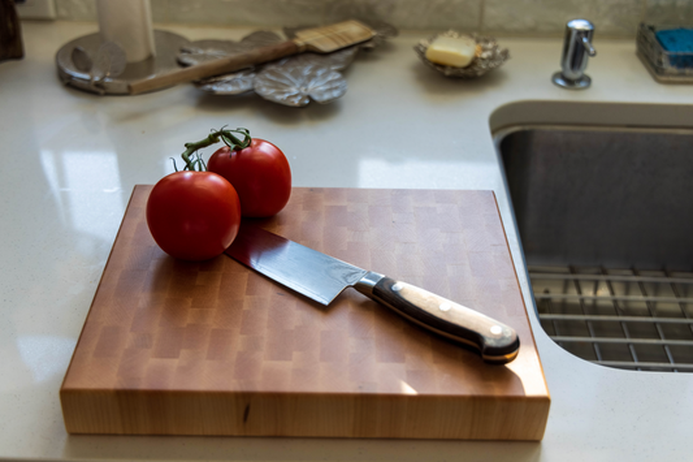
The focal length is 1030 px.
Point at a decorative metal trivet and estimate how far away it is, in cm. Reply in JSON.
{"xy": [282, 72], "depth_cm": 122.1}
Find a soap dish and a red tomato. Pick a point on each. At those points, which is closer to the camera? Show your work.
Soap dish: pixel (479, 63), depth ≈ 125.4 cm
Red tomato: pixel (194, 215), depth ≈ 89.1 cm
Comparison: 89.1 < 125.4
Closer: red tomato
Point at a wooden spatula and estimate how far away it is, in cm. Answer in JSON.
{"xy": [263, 55], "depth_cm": 123.9}
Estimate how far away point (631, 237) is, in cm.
127.0
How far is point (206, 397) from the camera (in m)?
0.82
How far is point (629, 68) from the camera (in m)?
1.30
